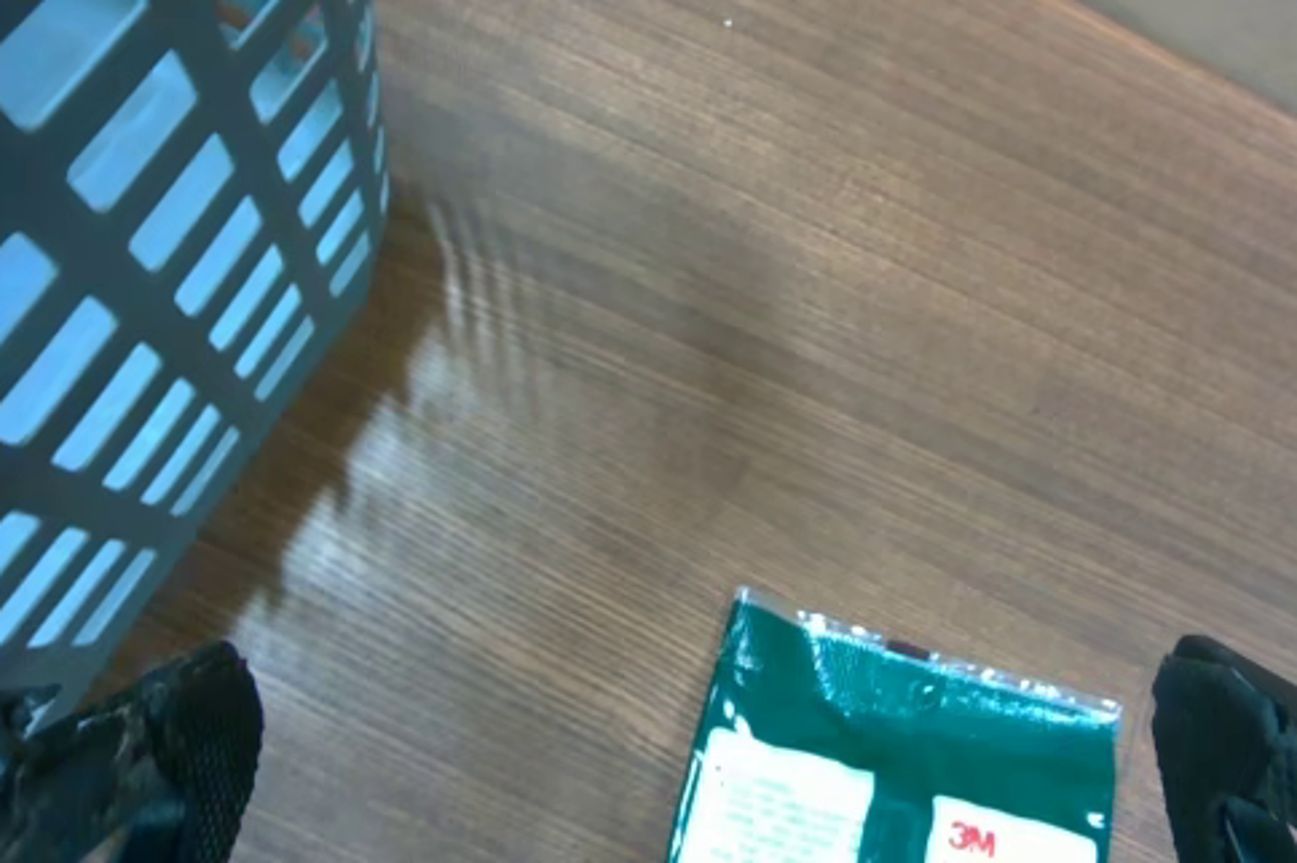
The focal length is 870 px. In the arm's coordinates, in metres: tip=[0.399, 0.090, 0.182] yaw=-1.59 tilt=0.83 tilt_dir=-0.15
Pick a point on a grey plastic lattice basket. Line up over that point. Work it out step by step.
Grey plastic lattice basket: at (124, 191)
Where the gripper would land: (616, 708)
Offset right in the picture ≈ -0.095 m
Offset up in the picture ≈ 0.078 m
Picture right, in the arm's axes = (cos(yaw), sin(yaw)) = (cos(-1.59), sin(-1.59)) = (-0.019, -1.000)
Picture up, in the arm's axes = (-sin(yaw), cos(yaw)) = (1.000, -0.019)
Move = offset right × picture right + offset up × picture up = -0.095 × (-0.019, -1.000) + 0.078 × (1.000, -0.019) = (0.080, 0.094) m
New position = tip + move = (0.399, 0.090) + (0.080, 0.094) = (0.479, 0.184) m
Length of the move = √(0.080² + 0.094²) = 0.123 m
Lined up before moving (within 0.02 m)? 0.123 ≥ 0.02, so no
